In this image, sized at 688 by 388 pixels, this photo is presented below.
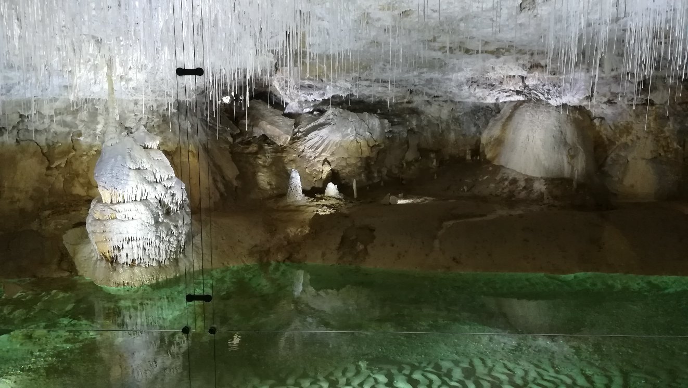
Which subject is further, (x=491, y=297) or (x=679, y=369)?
(x=491, y=297)

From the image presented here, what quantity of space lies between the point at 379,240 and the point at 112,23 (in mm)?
4780

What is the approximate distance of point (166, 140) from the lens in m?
8.63

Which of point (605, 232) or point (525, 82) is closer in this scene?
point (605, 232)

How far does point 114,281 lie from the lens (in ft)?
21.0

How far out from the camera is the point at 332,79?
10.6 metres

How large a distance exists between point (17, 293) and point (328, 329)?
4103mm

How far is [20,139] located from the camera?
8242mm

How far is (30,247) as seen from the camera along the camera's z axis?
7109mm

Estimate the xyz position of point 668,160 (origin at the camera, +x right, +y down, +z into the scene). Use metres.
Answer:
(6.33, -0.65, 9.66)

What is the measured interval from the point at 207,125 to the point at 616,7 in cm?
761

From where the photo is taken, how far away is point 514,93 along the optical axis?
35.4 ft

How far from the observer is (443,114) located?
11.9 m

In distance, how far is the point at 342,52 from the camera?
8125 mm

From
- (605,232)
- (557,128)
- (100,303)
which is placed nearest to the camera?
(100,303)

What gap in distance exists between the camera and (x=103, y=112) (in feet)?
27.6

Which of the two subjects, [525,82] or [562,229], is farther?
[525,82]

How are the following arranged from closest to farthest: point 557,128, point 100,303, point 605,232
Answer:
point 100,303 → point 605,232 → point 557,128

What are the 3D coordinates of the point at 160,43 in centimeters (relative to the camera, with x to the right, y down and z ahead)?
(-245, -201, 660)

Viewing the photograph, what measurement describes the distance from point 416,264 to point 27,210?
6380 mm

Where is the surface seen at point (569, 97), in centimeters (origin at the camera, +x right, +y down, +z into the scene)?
(459, -197, 1008)

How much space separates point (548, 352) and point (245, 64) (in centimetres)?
611

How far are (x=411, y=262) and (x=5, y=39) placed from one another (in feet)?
20.4
